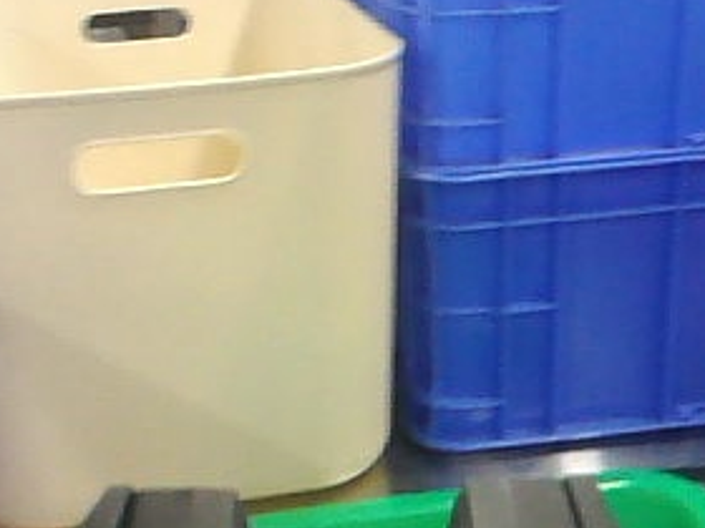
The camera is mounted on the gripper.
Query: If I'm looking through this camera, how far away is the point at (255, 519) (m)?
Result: Maybe 0.578 m.
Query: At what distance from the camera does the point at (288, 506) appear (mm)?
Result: Looks like 637 mm.
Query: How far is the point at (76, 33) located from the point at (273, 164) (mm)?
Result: Close to 356 mm.
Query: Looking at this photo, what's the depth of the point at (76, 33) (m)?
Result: That's 0.865 m.
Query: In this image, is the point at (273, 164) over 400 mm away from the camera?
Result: Yes.
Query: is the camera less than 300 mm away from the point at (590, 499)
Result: Yes.
